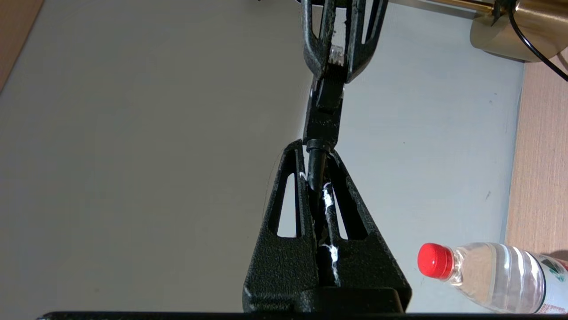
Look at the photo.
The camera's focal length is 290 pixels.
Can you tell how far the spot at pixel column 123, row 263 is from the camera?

Estimated at 0.426 meters.

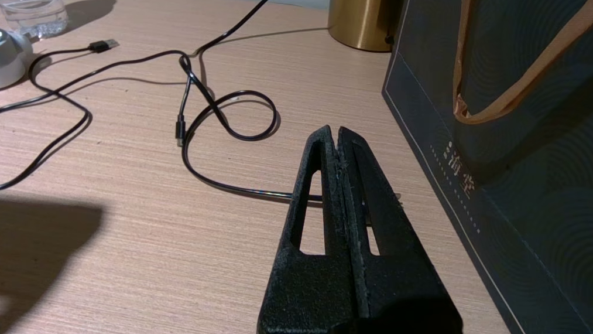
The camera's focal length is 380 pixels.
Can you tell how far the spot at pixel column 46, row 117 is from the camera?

Estimated at 0.365 meters.

